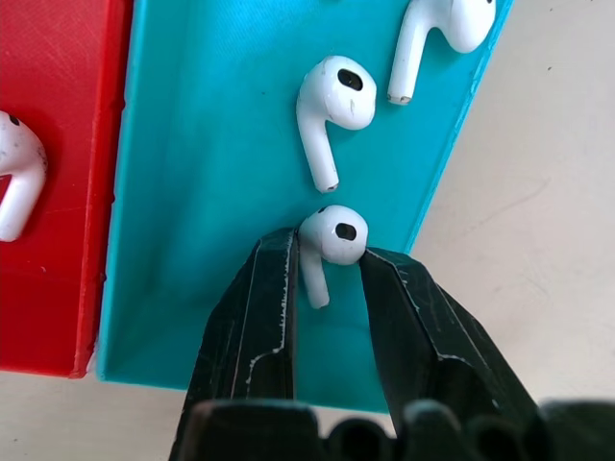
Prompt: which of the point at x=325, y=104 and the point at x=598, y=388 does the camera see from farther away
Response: the point at x=598, y=388

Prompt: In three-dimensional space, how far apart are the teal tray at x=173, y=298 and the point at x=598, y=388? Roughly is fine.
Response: 15 centimetres

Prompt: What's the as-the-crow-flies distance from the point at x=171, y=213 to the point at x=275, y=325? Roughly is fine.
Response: 5 centimetres

